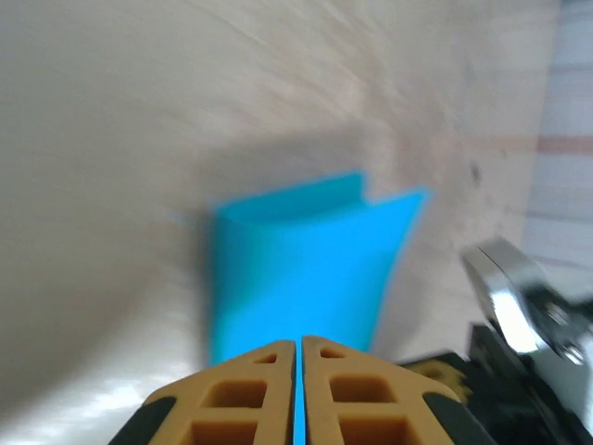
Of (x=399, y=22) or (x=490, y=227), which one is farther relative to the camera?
(x=490, y=227)

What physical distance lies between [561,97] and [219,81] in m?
0.661

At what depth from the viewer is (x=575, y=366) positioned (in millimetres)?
145

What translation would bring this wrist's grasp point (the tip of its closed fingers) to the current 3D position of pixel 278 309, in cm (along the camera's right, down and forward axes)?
(-0.6, -0.1, 4.0)

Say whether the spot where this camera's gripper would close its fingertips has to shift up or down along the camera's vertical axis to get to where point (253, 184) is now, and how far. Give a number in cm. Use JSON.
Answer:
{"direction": "up", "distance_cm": 4.6}

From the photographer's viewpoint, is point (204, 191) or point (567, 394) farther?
point (567, 394)

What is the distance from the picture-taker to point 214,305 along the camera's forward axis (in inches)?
4.44

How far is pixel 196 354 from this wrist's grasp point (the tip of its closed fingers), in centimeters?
3.6

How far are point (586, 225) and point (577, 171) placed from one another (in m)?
0.087

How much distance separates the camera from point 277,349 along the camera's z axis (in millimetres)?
83

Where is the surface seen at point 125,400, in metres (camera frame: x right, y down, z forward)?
(-0.044, 0.048, 0.095)

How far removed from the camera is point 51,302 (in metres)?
0.078

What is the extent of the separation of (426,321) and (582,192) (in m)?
0.474

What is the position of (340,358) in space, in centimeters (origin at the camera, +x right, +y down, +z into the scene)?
(1.0, 3.0, 7.8)

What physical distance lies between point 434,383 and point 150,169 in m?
0.079

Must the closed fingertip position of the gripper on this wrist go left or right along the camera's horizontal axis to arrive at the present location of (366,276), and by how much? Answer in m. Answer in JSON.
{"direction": "right", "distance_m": 0.037}

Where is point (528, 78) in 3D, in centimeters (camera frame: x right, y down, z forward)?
(28.4, -17.1, 43.1)

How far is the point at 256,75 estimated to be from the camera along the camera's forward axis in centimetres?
11.2

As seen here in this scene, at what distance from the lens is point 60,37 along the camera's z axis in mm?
72

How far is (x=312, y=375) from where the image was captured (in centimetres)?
7.0

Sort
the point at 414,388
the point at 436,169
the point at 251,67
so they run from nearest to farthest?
the point at 414,388 → the point at 251,67 → the point at 436,169

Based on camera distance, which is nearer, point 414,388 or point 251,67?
point 414,388

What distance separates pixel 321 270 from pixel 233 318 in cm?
4.8

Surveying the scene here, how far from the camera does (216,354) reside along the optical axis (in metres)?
0.116

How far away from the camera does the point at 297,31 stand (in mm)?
122

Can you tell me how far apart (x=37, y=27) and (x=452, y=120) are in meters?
0.246

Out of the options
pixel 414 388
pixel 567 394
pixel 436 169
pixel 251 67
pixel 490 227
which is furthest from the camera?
pixel 490 227
